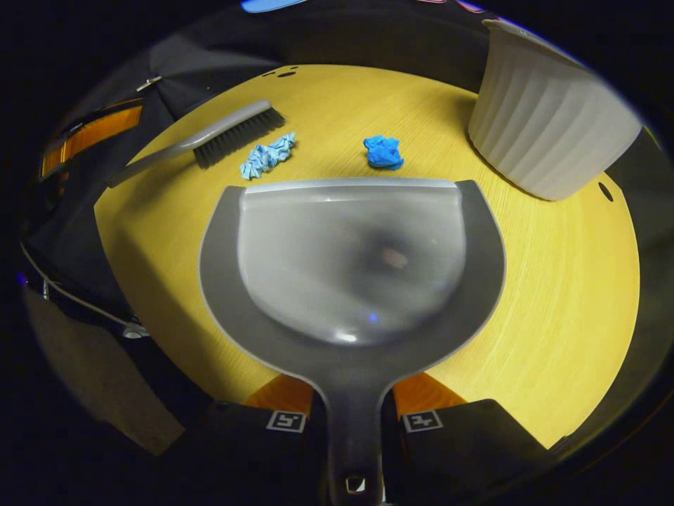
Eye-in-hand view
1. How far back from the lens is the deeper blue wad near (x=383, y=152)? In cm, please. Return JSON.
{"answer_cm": 20.0}
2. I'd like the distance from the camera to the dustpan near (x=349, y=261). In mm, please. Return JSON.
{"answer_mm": 161}
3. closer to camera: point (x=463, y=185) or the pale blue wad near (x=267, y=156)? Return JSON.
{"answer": "point (x=463, y=185)"}
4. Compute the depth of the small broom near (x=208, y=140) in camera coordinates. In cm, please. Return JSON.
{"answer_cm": 23.1}
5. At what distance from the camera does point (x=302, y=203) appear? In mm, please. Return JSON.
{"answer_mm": 175}
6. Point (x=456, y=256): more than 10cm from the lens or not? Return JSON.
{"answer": true}
